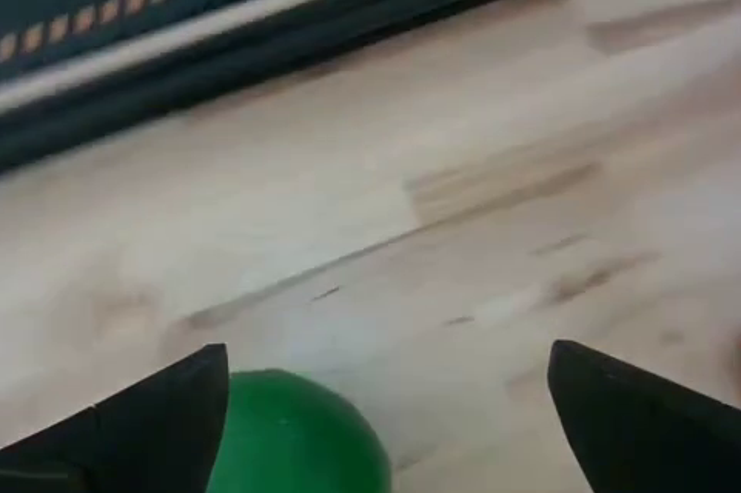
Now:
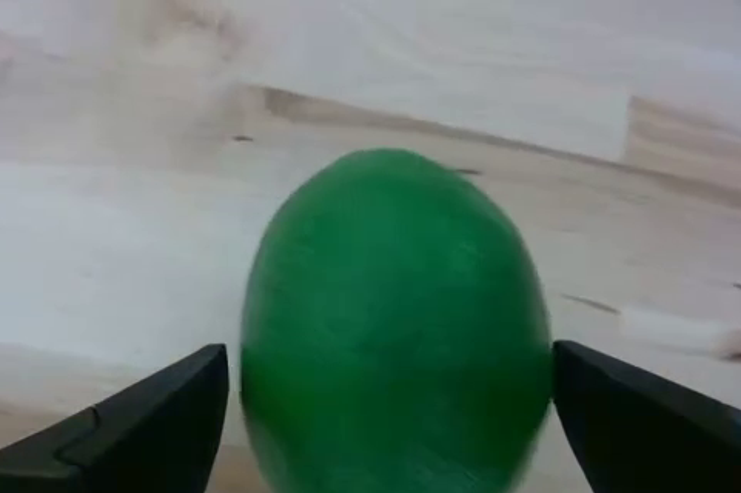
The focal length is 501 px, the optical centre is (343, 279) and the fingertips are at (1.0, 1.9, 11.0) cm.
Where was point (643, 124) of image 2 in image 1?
[419, 194]
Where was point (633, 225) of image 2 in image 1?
[450, 258]
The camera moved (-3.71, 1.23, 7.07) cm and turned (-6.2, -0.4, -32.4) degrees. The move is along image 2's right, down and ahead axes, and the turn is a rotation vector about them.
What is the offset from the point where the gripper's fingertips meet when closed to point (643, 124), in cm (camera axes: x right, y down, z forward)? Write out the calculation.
Same point in image 1: (419, 194)
Lens distortion: small
Corrected for the turn = (419, 194) rotated by (6.2, 0.4, 32.4) degrees = (473, 196)
Shift in x = 473 - 643 = -170 px
Pixels from centre = 473 - 343 = 130 px
Depth = (focal length * move right - pixels from centre * move ahead) / shift = (501 * (-3.71) - 130 * 7.07) / (-170) = (-1858.71 - 919.1) / (-170) = -2777.81 / (-170) = 16.3 cm
Right of the camera = (x - centre x) * depth / focal length = (643 - 343) * 16.3 / 501 = 9.8 cm
Down from the camera = (y - centre y) * depth / focal length = (124 - 279) * 16.3 / 501 = -5.0 cm
Offset = (right, down, depth) - fingertips = (9.8, -5.0, 16.3) - (1.0, 1.9, 11.0) = (8.8, -6.9, 5.3) cm
Between the fingers? no
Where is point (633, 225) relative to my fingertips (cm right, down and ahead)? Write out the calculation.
Same point in image 1: (450, 258)
Lens distortion: small
Corrected for the turn = (450, 258) rotated by (6.2, 0.4, 32.4) degrees = (463, 268)
Shift in x = 463 - 633 = -170 px
Pixels from centre = 463 - 343 = 120 px
Depth = (focal length * move right - pixels from centre * move ahead) / shift = (501 * (-3.71) - 120 * 7.07) / (-170) = (-1858.71 - 848.4) / (-170) = -2707.11 / (-170) = 15.9 cm
Right of the camera = (x - centre x) * depth / focal length = (633 - 343) * 15.9 / 501 = 9.2 cm
Down from the camera = (y - centre y) * depth / focal length = (225 - 279) * 15.9 / 501 = -1.7 cm
Offset = (right, down, depth) - fingertips = (9.2, -1.7, 15.9) - (1.0, 1.9, 11.0) = (8.2, -3.6, 4.9) cm
Between the fingers? no
